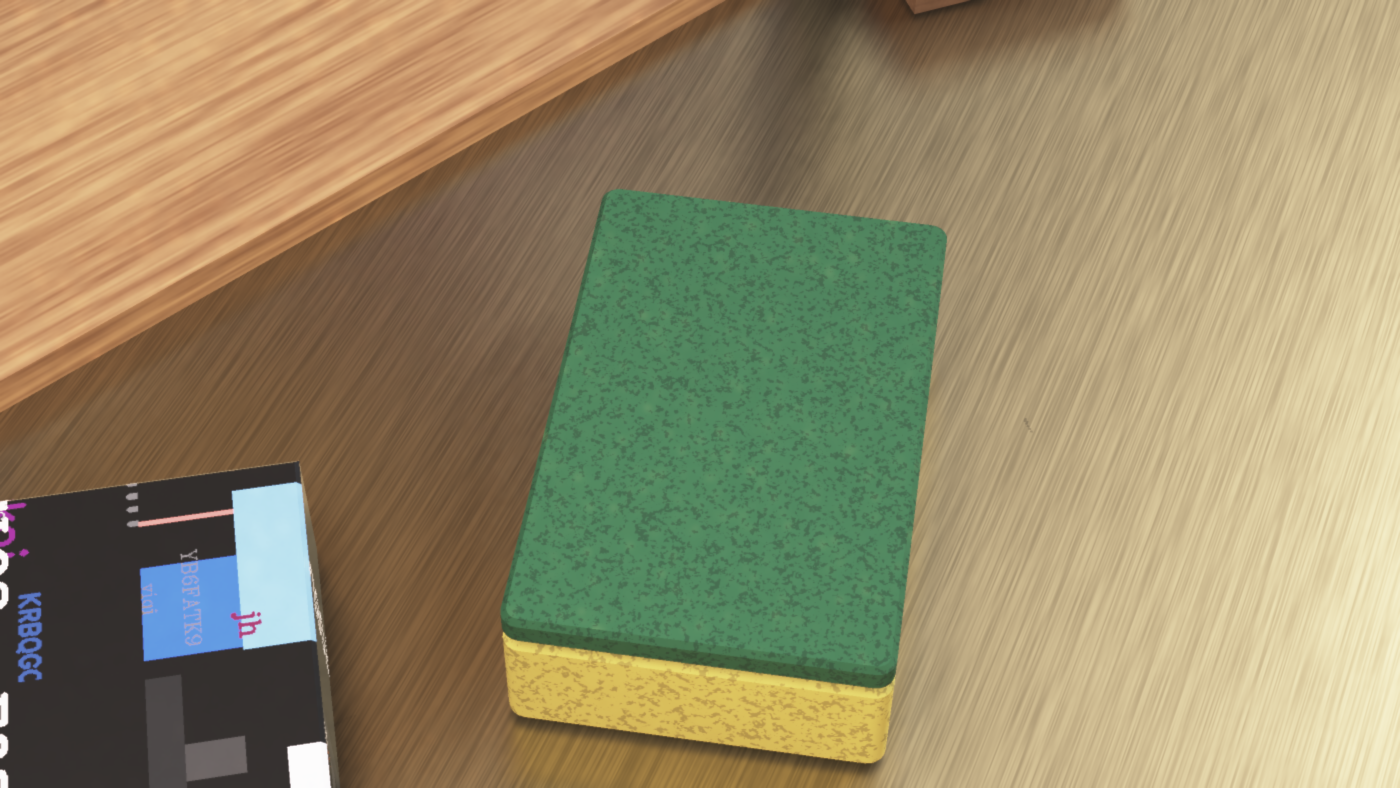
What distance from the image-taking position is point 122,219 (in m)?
0.47

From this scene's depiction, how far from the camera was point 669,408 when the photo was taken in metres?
0.41

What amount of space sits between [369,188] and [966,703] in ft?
0.54

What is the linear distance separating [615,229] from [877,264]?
0.05 m

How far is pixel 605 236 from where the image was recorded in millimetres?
439

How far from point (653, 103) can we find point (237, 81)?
0.09 metres

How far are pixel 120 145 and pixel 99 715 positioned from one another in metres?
0.15

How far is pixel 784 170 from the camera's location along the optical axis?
0.49m

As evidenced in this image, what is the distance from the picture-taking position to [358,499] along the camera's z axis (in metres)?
0.44

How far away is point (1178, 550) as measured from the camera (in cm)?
43.3

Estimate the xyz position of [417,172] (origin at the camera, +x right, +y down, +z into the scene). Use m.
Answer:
(-0.059, -0.046, 0.491)

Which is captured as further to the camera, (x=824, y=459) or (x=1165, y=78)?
(x=1165, y=78)

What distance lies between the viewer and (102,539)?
15.69 inches

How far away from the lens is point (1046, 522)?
43.7 centimetres

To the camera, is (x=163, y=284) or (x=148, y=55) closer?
(x=163, y=284)

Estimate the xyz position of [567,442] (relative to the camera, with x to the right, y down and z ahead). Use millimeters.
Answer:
(-23, 8, 409)

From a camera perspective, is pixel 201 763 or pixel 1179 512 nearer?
pixel 201 763
